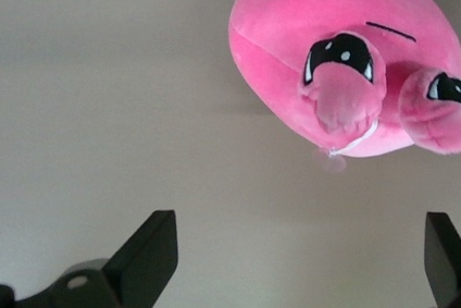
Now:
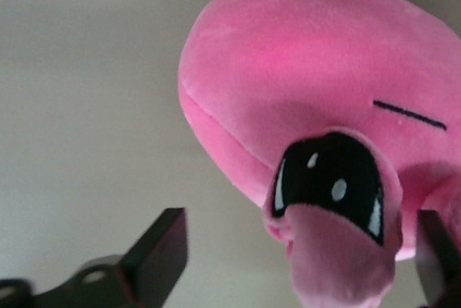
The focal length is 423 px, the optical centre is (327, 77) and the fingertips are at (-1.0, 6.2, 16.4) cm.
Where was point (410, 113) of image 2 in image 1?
[390, 29]
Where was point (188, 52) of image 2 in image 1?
[238, 7]
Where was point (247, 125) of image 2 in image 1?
[283, 45]
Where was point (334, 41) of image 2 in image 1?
out of view
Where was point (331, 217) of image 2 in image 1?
[341, 65]
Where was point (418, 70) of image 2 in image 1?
[395, 3]
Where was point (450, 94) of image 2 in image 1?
[418, 20]
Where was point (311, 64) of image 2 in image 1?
[325, 1]
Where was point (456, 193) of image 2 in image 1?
[420, 71]
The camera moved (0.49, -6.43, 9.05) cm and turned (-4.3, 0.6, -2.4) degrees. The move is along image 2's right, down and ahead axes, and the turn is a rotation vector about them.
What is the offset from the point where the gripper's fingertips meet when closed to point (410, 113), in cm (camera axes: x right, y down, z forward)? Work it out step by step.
Match in image 1: (390, 29)
Lens distortion: small
Corrected for the turn = (390, 29) rotated by (4.3, -0.6, 2.4) degrees = (389, -1)
Disparity in y = -1 - 113 = -114 px
Pixels from centre = -1 - 77 = -78 px
Depth = (focal length * move down - pixels from centre * move ahead) / disparity = (423 * (-6.43) - (-78) * 9.05) / (-114) = (-2719.89 - (-705.9)) / (-114) = -2013.99 / (-114) = 17.7 cm
Right of the camera = (x - centre x) * depth / focal length = (410 - 327) * 17.7 / 423 = 3.5 cm
Down from the camera = (y - centre y) * depth / focal length = (113 - 77) * 17.7 / 423 = 1.5 cm
Offset = (right, down, depth) - fingertips = (3.5, 1.5, 17.7) - (-1.0, 6.2, 16.4) = (4.5, -4.7, 1.3) cm
Between the fingers? no
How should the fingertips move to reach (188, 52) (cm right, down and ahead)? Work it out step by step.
Match in image 1: (238, 7)
Lens distortion: small
Corrected for the turn = (238, 7) rotated by (4.3, -0.6, 2.4) degrees = (236, -30)
Disparity in y = -30 - 52 = -82 px
Pixels from centre = -30 - 77 = -107 px
Depth = (focal length * move down - pixels from centre * move ahead) / disparity = (423 * (-6.43) - (-107) * 9.05) / (-82) = (-2719.89 - (-968.35)) / (-82) = -1751.54 / (-82) = 21.4 cm
Right of the camera = (x - centre x) * depth / focal length = (188 - 327) * 21.4 / 423 = -7.0 cm
Down from the camera = (y - centre y) * depth / focal length = (52 - 77) * 21.4 / 423 = -1.3 cm
Offset = (right, down, depth) - fingertips = (-7.0, -1.3, 21.4) - (-1.0, 6.2, 16.4) = (-6.0, -7.5, 5.0) cm
Between the fingers? no
